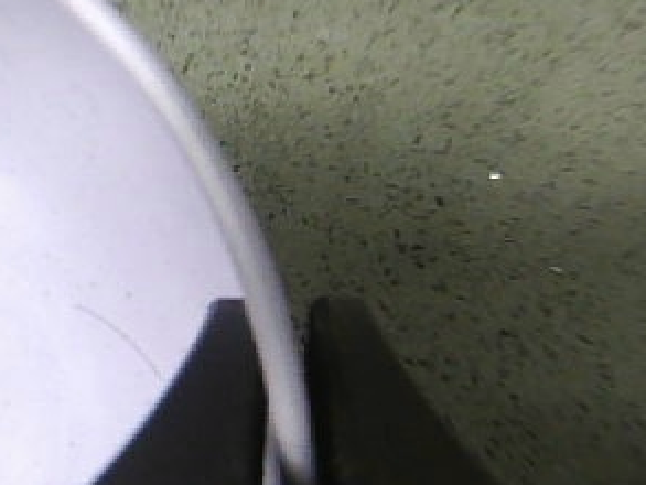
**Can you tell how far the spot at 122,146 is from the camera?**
I'd estimate 5.7 inches.

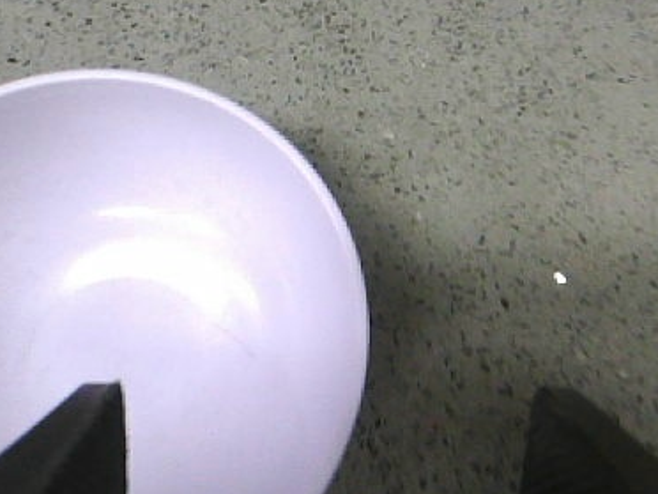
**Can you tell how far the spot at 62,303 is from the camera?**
I'd estimate 10.0 inches.

